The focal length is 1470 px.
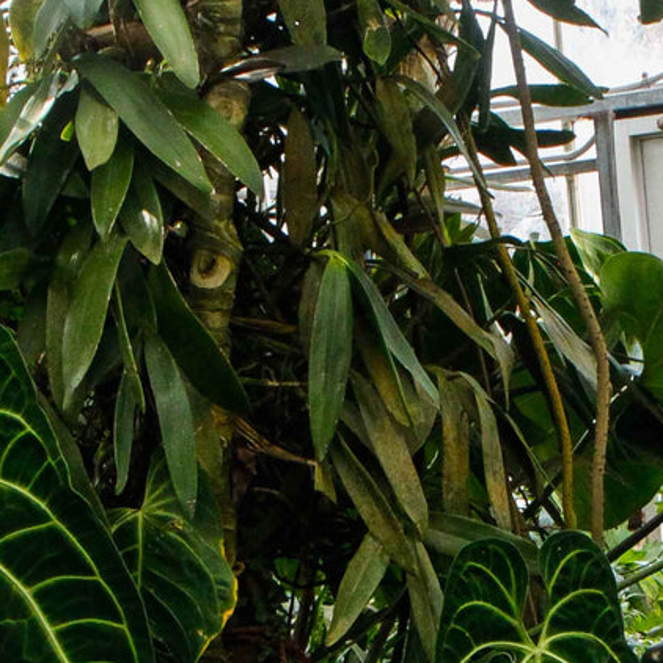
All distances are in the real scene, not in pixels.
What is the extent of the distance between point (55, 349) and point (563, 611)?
370 millimetres

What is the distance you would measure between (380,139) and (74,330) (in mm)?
389

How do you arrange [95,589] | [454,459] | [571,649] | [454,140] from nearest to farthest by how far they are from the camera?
[95,589] → [571,649] → [454,459] → [454,140]

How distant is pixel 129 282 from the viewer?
1.01 m

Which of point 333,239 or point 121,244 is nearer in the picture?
point 121,244

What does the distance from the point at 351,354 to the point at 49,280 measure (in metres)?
0.22

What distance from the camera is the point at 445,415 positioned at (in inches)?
43.5

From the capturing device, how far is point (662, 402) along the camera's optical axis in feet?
4.24

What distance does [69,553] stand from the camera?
71cm

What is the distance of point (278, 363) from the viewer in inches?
48.4

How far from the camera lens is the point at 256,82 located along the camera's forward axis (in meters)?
1.17

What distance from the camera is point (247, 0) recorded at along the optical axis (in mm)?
1133

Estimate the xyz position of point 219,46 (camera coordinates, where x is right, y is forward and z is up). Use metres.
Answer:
(-0.08, 1.07, 0.20)

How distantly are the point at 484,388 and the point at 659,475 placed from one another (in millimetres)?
306

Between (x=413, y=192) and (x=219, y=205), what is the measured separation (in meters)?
0.22

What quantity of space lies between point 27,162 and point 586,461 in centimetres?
59

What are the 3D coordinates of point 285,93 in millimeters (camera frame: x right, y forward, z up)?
(-37, 1210, 189)

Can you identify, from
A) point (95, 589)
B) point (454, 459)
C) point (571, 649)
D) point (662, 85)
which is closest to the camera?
point (95, 589)

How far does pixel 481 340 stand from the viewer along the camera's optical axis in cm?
110

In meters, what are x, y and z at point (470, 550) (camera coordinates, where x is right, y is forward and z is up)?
(0.08, 0.87, -0.13)

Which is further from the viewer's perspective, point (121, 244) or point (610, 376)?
point (610, 376)

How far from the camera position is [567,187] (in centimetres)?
517
